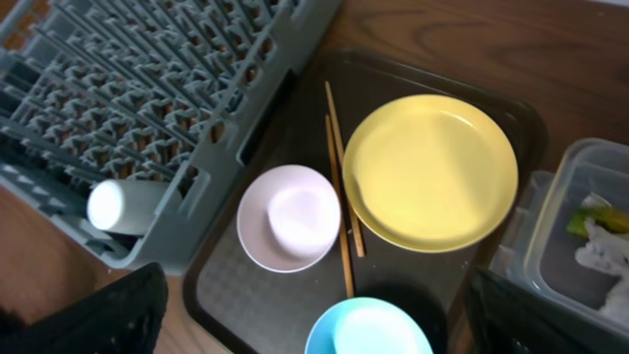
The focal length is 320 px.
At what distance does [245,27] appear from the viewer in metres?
0.49

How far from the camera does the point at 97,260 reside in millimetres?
455

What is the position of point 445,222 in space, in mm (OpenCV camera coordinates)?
(148, 52, 351)

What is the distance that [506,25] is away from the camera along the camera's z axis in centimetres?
41.0

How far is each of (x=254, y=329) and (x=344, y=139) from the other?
255 mm

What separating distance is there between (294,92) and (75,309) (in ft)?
1.37

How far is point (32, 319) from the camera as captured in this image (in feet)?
1.49

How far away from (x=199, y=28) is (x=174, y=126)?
0.17 metres

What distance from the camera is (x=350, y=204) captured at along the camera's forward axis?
1.257ft

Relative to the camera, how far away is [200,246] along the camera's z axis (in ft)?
1.34

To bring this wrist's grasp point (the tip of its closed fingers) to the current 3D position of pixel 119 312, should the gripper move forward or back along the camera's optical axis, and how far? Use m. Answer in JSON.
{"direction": "back", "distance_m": 0.019}

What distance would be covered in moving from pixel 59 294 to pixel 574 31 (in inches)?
30.26

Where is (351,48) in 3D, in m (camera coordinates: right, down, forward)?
(0.057, -0.182, 0.457)

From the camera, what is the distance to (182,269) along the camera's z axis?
0.40 meters

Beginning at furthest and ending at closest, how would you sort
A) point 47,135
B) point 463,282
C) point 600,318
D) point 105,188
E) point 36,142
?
point 47,135
point 36,142
point 105,188
point 463,282
point 600,318

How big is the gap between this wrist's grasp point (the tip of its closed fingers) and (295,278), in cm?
29.4

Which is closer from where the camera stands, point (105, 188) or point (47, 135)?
point (105, 188)

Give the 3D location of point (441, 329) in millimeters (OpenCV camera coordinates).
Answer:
(132, 157, 322)

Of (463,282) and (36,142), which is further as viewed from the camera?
(36,142)

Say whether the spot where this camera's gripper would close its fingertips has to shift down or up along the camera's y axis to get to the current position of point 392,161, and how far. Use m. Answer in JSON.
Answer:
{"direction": "up", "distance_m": 0.052}

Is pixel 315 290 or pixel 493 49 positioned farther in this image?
pixel 493 49

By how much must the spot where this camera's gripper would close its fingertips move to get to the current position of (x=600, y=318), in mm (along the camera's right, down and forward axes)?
(210, 69, 135)

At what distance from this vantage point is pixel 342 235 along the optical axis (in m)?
0.37

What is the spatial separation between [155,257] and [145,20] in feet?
1.37

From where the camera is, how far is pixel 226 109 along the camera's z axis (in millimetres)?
374

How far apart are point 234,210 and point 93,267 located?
230 mm

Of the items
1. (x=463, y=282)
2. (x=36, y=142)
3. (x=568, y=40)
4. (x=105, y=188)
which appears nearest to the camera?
(x=463, y=282)
